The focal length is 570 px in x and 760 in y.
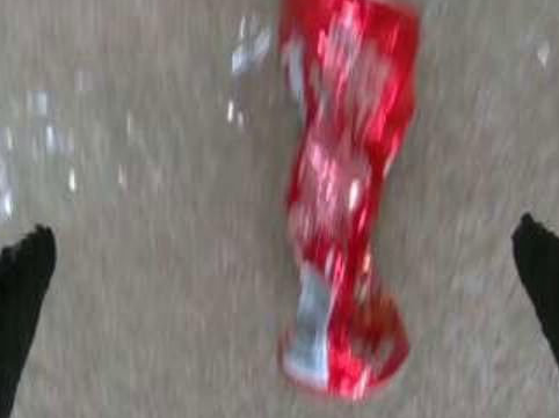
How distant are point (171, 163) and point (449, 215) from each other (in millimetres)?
124

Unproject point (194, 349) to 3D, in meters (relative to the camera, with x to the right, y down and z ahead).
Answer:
(-0.038, 0.047, 0.246)

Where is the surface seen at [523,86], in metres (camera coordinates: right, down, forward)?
(0.107, -0.040, 0.258)

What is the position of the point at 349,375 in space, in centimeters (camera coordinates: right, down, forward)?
(2.4, 4.4, 19.9)

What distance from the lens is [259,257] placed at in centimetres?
24.7

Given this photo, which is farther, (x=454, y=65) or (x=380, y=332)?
(x=454, y=65)

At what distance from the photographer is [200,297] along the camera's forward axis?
24.5 centimetres

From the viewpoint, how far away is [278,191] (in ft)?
0.81

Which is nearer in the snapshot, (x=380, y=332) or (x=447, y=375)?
(x=380, y=332)

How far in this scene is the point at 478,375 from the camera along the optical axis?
26.3cm

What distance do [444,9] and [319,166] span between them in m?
0.09

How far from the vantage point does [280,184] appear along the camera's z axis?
0.25 meters

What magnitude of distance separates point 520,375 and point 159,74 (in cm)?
19.3

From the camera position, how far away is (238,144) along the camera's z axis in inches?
9.57

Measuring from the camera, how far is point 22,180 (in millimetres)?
232

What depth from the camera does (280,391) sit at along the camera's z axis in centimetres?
25.2

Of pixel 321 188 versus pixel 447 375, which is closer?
pixel 321 188

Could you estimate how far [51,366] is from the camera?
23.8 centimetres

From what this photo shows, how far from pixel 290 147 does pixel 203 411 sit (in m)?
0.10

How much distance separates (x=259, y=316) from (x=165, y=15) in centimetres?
10.5
